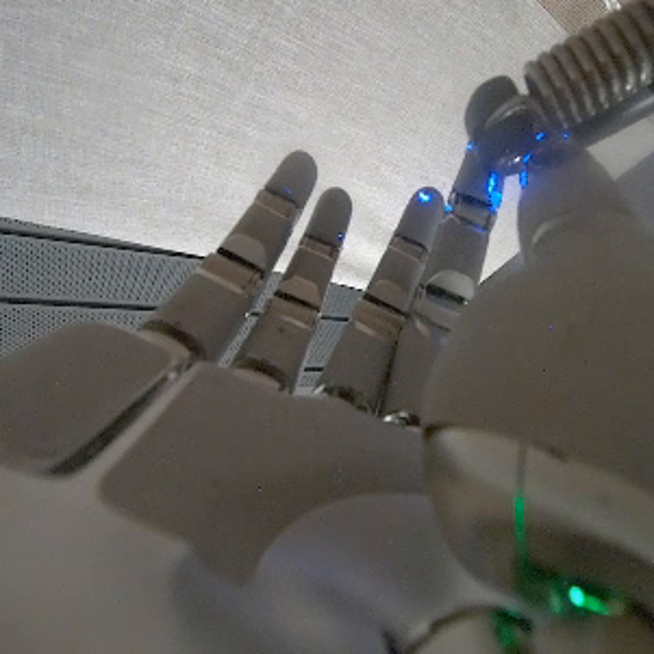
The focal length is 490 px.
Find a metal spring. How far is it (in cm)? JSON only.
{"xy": [607, 64], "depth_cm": 10.9}
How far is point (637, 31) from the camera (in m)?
0.107
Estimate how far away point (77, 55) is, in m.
0.431
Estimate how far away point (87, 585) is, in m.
0.048
